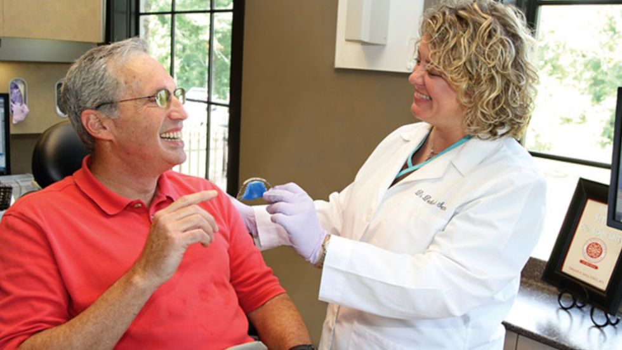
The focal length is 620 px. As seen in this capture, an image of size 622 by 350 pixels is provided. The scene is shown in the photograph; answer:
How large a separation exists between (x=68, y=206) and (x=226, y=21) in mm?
1889

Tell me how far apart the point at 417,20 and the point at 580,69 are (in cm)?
57

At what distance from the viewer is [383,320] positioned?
1475 mm

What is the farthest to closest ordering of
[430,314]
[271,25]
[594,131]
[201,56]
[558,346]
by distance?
[201,56], [271,25], [594,131], [558,346], [430,314]

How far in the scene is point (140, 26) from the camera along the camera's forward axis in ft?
12.3

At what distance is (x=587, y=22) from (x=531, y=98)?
2.72ft

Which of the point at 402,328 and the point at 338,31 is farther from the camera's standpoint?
the point at 338,31

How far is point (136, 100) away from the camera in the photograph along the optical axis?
1.49m

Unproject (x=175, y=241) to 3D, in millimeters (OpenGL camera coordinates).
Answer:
(-268, -130, -1227)

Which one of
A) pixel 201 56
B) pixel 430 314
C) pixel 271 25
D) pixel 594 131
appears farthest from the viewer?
pixel 201 56

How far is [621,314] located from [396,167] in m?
0.90

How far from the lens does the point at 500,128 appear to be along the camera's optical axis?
4.63 ft

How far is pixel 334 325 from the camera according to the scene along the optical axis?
1583 mm

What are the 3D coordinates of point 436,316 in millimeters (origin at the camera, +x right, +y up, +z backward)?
(269, -304, -1335)

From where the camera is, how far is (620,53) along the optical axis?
1988mm

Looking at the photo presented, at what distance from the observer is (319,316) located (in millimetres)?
2672

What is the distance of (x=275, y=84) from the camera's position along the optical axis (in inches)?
107

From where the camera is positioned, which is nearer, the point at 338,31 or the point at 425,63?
the point at 425,63

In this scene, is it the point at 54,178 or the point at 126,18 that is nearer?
the point at 54,178

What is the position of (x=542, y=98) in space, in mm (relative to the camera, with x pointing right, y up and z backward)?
(816, 268, -2184)

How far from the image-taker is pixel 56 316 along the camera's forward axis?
1278 millimetres

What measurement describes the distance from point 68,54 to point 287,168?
5.45 ft

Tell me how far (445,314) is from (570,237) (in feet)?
2.92
